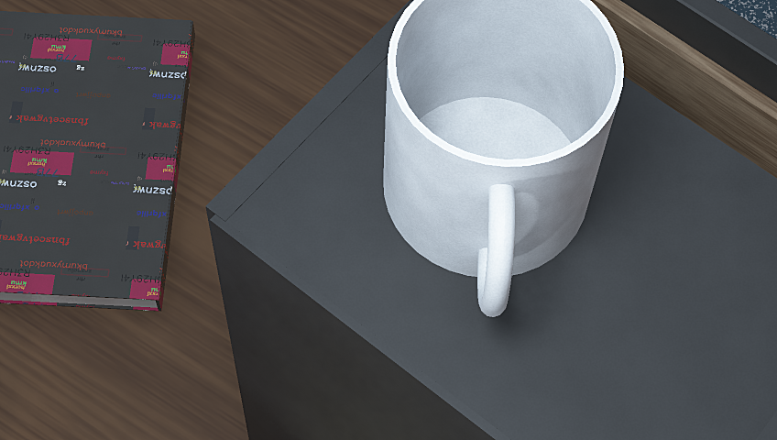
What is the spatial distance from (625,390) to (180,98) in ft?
1.638

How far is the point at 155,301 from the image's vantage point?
0.981m

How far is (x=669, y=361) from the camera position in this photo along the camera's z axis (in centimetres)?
63.4

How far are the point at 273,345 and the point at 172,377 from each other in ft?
0.828

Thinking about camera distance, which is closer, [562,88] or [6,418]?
[562,88]

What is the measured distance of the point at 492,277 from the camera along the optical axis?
0.573 m

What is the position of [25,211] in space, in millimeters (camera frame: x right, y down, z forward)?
(-235, -6, 1000)

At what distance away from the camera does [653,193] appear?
670mm

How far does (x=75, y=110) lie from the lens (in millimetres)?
1035

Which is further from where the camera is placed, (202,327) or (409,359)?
(202,327)

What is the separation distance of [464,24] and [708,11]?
15.7cm

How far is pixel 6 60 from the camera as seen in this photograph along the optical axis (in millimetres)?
1052

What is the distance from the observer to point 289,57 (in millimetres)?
1080

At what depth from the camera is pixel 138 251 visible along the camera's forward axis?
989mm

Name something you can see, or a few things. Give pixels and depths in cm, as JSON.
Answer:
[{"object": "mug", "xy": [502, 110], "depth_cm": 68.2}]

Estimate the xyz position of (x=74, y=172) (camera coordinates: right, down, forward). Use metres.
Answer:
(-0.206, -0.031, 1.014)

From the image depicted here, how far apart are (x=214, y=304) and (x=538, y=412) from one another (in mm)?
409
